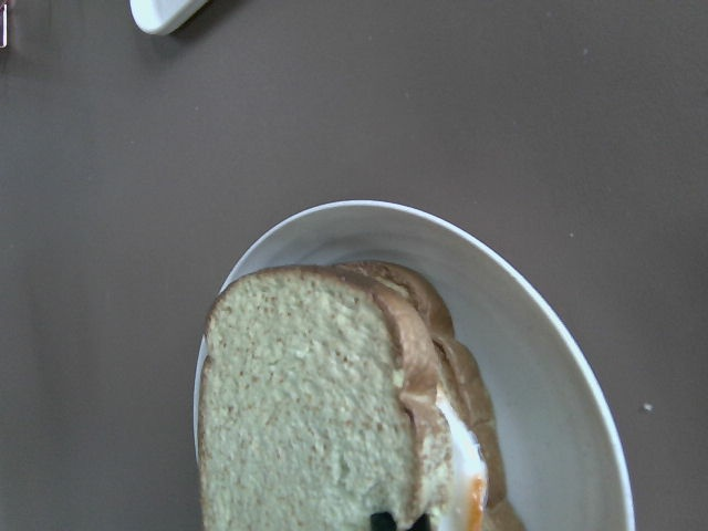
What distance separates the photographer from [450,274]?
186 mm

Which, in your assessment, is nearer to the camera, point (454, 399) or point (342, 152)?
point (454, 399)

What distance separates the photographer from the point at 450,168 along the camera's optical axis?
0.653 feet

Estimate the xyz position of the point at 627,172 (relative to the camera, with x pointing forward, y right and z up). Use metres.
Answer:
(0.160, 0.085, 0.029)

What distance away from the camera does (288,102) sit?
256 millimetres

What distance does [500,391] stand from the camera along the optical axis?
183 millimetres

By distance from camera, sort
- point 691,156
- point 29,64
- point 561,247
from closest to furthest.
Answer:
point 691,156 → point 561,247 → point 29,64

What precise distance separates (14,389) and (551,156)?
557 mm

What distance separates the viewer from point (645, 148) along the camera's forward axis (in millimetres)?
156

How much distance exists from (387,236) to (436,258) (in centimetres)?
2.2

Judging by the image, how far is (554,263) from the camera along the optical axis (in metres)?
0.174

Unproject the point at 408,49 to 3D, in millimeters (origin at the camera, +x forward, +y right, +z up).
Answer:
(210, 22, 88)

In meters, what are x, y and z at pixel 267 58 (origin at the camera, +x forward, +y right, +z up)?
(0.265, -0.046, 0.107)

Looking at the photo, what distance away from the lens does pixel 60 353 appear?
44.0cm

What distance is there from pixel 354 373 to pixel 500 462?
7.5cm

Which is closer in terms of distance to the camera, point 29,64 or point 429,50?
point 429,50

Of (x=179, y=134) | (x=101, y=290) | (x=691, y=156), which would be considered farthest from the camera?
(x=101, y=290)

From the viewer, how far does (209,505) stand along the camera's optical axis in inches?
7.37

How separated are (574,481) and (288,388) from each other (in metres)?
0.095

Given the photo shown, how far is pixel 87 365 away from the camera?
1.330 ft

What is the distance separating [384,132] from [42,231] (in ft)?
1.254

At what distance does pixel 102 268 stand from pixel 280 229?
0.230 m

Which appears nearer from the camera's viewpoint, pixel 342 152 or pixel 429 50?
pixel 429 50
